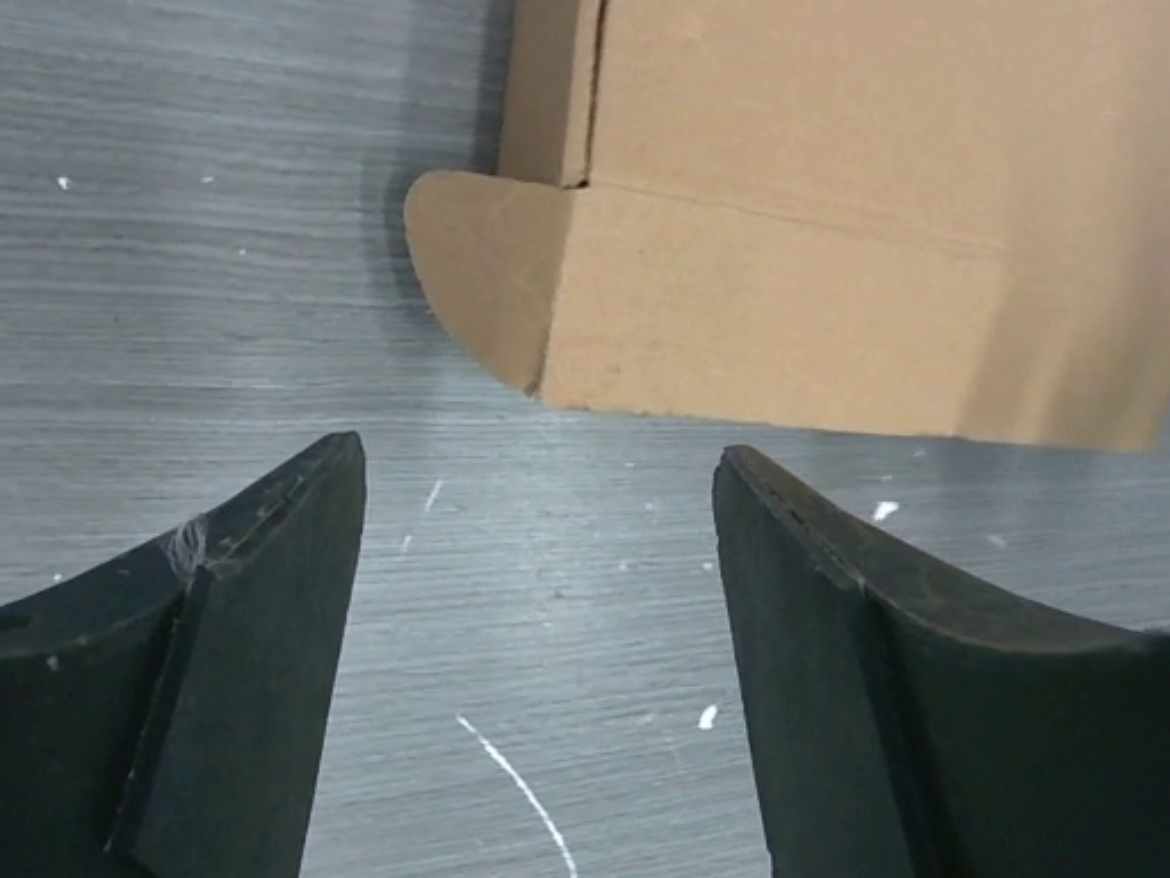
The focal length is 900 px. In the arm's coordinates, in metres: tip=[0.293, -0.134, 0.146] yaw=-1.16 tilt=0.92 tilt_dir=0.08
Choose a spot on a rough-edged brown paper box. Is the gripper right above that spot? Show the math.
Rough-edged brown paper box: pixel (874, 83)
Spot straight below the gripper: (365, 390)
Offset right in the image ≈ 0.135 m
Offset up in the image ≈ 0.092 m
Image right, in the arm's axes = (cos(yaw), sin(yaw)) = (cos(-1.16), sin(-1.16)) = (0.399, -0.917)
Image up, in the arm's axes = (-sin(yaw), cos(yaw)) = (0.917, 0.399)
Move = offset right * image right + offset up * image up = 0.135 * (0.399, -0.917) + 0.092 * (0.917, 0.399) = (0.138, -0.087) m
New position = tip + move = (0.293, -0.134) + (0.138, -0.087) = (0.431, -0.221) m
Length of the move = sqrt(0.138^2 + (-0.087)^2) = 0.163 m
Lined up (within 0.02 m)? 0.163 >= 0.02, so no
